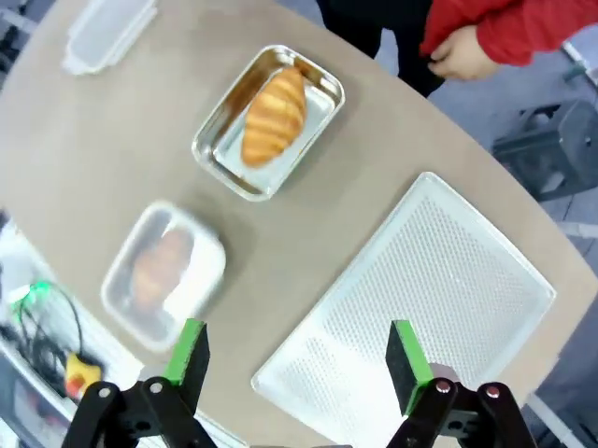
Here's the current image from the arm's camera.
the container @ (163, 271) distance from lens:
442 millimeters
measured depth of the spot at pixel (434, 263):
445 millimeters
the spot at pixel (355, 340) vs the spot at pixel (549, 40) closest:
the spot at pixel (549, 40)
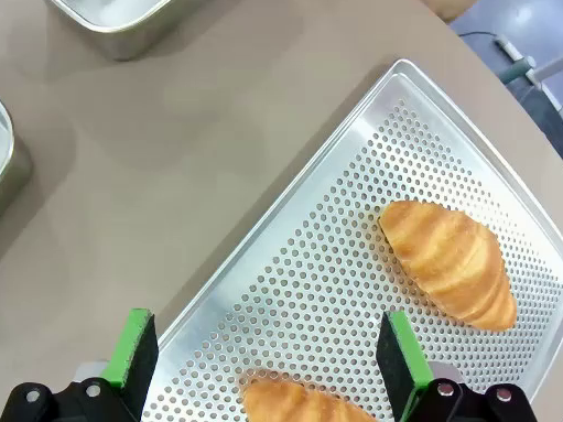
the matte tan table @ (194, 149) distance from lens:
264 millimeters
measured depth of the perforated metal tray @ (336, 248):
277 millimeters
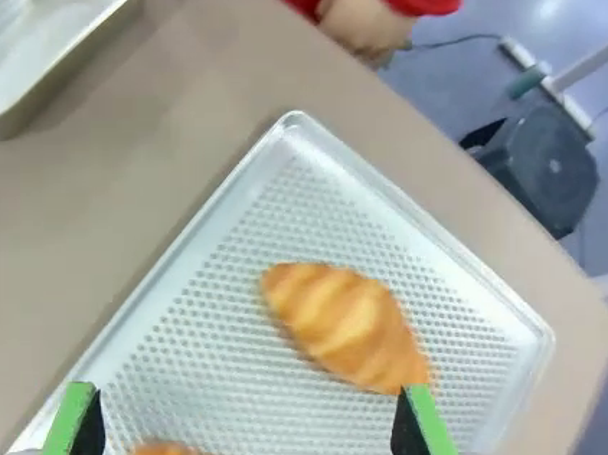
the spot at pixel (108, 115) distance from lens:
359 millimeters
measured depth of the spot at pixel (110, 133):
357 millimeters
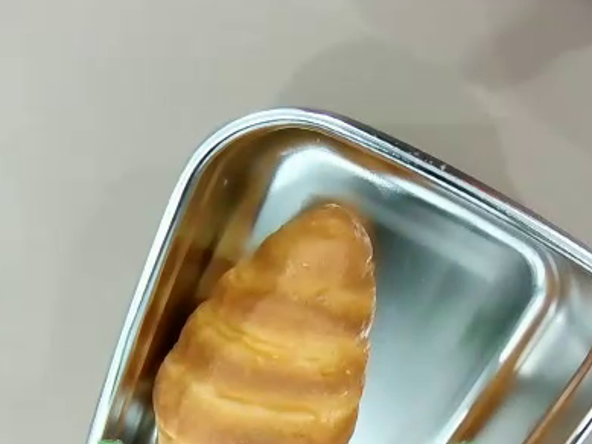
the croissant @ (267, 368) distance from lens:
159 millimeters
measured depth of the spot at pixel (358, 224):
163 millimeters
